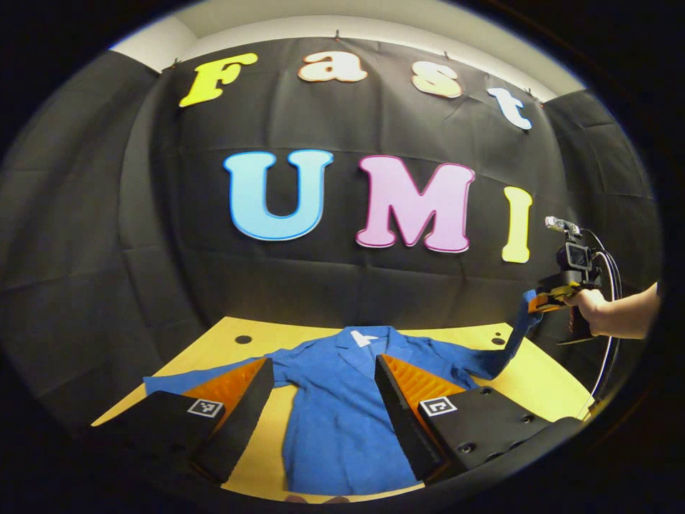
**Can you tell if the point at (262, 253) is more than 0.52 m away from the camera?**
yes

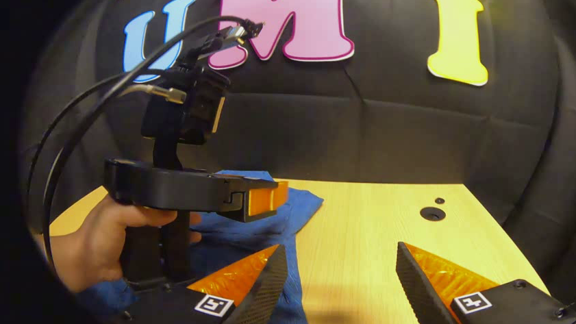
**Can you tell if the blue cloth at pixel (301, 211) is more than 0.8 m away from the camera?**
no

